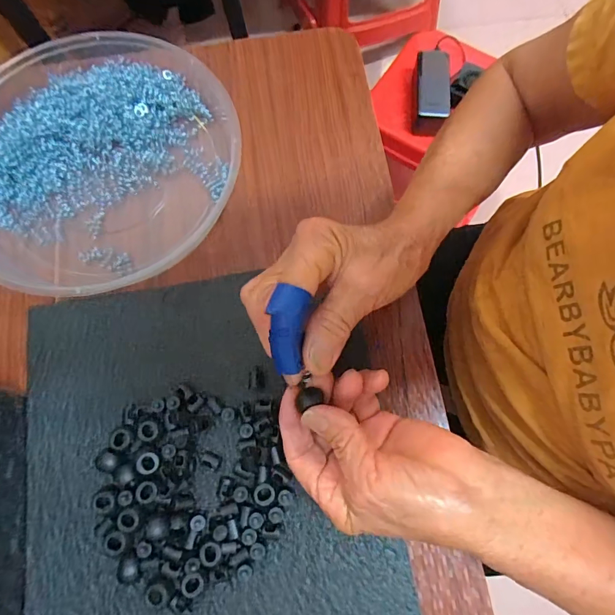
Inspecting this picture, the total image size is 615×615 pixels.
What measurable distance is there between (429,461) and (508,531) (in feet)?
0.170

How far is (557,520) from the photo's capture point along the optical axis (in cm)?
21.1

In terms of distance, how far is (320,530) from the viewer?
0.891 ft

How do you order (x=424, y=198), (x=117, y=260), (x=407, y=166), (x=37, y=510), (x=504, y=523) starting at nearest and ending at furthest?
(x=504, y=523) < (x=424, y=198) < (x=37, y=510) < (x=117, y=260) < (x=407, y=166)

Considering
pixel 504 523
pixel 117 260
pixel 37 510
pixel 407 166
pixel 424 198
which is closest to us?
pixel 504 523

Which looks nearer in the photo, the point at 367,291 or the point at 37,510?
the point at 367,291

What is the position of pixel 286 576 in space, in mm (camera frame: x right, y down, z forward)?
(-12, 175, 265)

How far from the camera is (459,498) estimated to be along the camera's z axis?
200mm

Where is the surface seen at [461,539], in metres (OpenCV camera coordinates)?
(0.078, 0.117, 0.198)

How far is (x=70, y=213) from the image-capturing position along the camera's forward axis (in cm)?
34.9

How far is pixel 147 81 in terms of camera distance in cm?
35.8

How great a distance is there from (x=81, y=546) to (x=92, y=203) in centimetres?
25.8

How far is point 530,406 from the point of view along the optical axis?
290mm

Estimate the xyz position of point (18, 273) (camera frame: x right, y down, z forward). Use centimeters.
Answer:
(-21.5, -2.6, 31.9)

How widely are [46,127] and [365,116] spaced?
0.274 metres

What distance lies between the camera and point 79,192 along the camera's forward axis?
353mm

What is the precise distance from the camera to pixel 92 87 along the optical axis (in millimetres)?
360

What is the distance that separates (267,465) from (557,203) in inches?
10.36

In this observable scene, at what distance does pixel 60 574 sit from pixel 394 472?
23.3 centimetres

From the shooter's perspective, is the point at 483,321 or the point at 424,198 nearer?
the point at 424,198

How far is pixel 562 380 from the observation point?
0.848 ft

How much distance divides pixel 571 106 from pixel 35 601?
0.515m

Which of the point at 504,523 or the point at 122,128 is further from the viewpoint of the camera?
the point at 122,128
